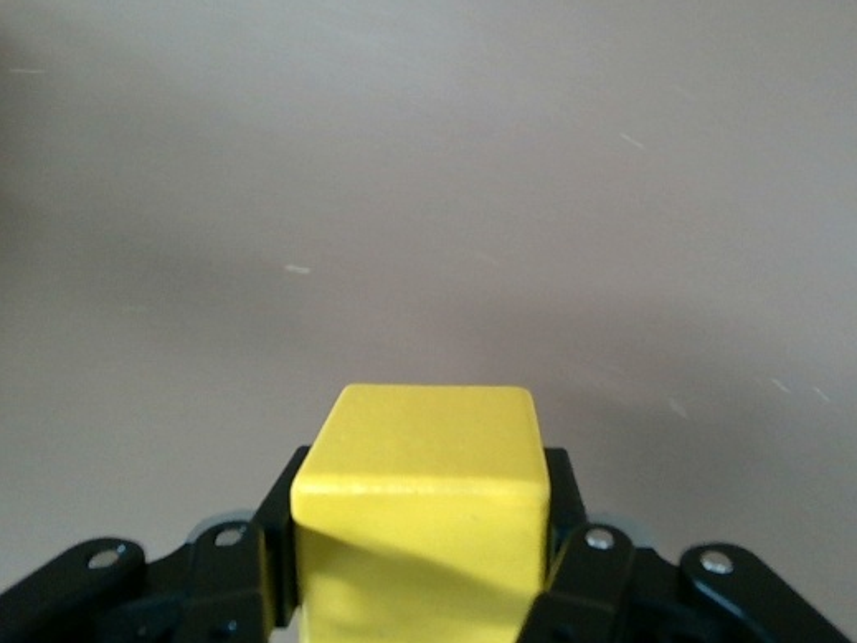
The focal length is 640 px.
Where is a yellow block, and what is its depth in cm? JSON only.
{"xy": [420, 491], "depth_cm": 12.1}
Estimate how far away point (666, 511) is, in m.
0.35
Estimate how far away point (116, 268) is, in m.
0.37
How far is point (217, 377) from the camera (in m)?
0.37
